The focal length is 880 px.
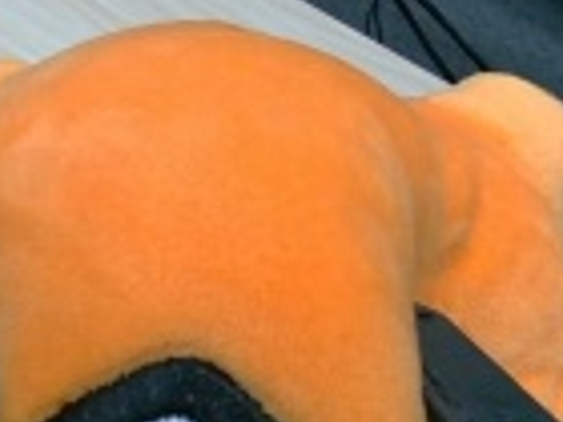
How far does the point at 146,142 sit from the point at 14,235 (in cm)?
1.5

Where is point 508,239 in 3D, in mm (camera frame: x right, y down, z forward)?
(26, 4, 113)

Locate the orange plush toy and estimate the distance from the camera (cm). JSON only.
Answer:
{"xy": [199, 202], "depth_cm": 7.8}

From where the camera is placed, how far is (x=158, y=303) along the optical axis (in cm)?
7.4

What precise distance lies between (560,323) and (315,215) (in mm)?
44

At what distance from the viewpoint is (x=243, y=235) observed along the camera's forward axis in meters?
0.08

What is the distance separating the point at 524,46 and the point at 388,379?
1749mm

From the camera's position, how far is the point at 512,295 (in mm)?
107

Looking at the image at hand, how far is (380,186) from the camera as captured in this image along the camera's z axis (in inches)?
3.47

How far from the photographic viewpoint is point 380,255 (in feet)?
0.27

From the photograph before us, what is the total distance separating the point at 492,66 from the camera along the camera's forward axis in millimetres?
1681

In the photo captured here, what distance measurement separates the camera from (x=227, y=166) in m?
0.08

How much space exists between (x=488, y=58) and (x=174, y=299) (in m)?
1.68

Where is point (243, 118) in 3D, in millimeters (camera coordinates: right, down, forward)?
(-4, -9, 84)

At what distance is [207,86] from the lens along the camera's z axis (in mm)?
86
